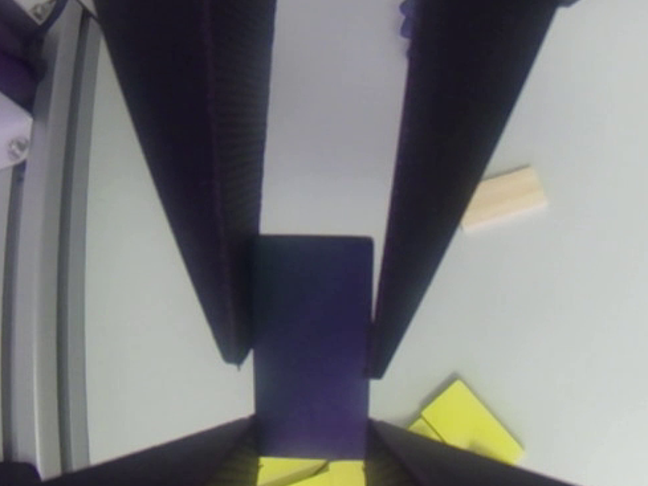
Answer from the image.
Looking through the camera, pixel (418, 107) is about 8.0 cm away.
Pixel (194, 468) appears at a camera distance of 8.4 cm.
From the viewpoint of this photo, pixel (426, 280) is 9.1 cm away.
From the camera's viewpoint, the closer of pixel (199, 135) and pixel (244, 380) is pixel (199, 135).
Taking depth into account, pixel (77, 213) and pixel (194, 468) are 26.2 cm apart.
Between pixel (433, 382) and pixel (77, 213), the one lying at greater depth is pixel (77, 213).
